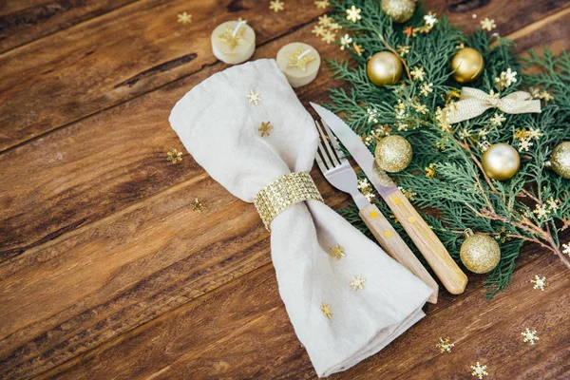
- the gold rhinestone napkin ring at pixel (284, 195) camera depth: 58 centimetres
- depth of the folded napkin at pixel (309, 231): 57 centimetres
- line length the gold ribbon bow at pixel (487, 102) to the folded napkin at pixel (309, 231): 20 centimetres
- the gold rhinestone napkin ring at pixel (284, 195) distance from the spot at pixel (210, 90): 11 centimetres
